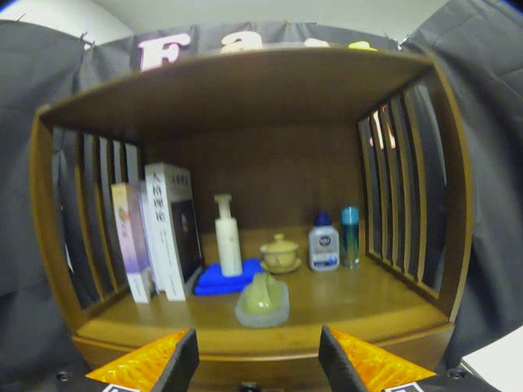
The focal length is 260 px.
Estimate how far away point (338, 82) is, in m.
0.30
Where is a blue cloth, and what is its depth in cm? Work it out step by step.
Pixel: (213, 285)
Edge pixels: (197, 281), (256, 274)
Size in the image = √((256 - 197)² + (281 - 274)²) = 59 px
True size ≈ 10.7 cm
Depth = focal length × true size / size in the image = 260 × 10.7 / 59 = 47.2 cm
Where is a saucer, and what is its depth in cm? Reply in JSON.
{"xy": [289, 269], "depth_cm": 50.6}
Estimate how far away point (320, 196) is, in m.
0.56
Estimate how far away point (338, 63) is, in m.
0.24
